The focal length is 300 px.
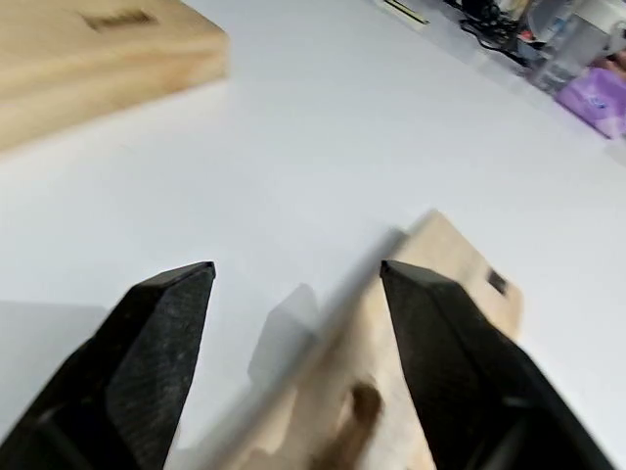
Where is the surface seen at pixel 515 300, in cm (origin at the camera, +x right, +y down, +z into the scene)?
(10.7, 2.5, 15.4)

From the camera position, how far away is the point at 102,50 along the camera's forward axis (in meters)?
0.15

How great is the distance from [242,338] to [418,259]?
9.0 cm

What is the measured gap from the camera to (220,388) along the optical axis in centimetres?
10.7

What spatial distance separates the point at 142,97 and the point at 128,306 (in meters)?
0.16

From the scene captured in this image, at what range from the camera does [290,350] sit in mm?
122

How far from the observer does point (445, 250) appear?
15.6cm

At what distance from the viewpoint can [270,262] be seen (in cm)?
14.4

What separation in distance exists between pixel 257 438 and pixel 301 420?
0.56 inches

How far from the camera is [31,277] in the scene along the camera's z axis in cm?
10.9

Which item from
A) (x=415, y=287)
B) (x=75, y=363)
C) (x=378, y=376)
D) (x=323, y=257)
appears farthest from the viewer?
(x=323, y=257)

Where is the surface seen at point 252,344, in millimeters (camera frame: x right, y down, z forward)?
(-22, 37, 119)

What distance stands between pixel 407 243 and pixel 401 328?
0.07 meters

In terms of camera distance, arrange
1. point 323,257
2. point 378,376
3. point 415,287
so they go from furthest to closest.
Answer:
point 323,257 → point 378,376 → point 415,287

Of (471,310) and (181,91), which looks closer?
(471,310)

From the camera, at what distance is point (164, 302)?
0.226ft

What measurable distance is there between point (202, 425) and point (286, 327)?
0.150 ft

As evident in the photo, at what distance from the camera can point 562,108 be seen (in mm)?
531

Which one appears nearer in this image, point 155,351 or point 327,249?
point 155,351

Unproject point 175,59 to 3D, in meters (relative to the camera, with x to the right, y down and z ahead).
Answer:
(-0.079, -0.115, 0.178)

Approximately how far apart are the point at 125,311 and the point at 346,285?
0.10 meters

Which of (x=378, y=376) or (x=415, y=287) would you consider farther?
(x=378, y=376)

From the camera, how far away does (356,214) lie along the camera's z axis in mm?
182
